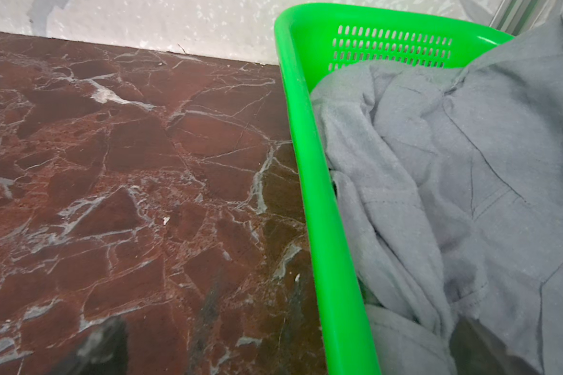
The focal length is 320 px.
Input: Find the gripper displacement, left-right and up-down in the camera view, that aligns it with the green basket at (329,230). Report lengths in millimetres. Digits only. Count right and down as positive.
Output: 19, -2
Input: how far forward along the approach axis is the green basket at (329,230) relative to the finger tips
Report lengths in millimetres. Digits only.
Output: 39
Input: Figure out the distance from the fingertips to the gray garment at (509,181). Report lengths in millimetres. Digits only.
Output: 251
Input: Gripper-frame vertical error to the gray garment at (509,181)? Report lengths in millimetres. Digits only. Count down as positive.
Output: 54
